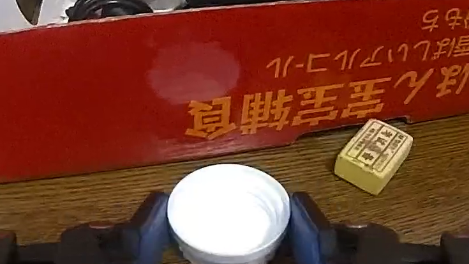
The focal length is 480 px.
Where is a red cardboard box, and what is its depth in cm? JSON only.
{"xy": [235, 82], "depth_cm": 17.6}
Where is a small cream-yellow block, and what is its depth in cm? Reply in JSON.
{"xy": [373, 156], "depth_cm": 18.4}
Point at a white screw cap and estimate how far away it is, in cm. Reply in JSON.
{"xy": [228, 221], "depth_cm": 14.7}
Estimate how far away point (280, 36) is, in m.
0.167
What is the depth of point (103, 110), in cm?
17.0
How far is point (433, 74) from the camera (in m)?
0.199
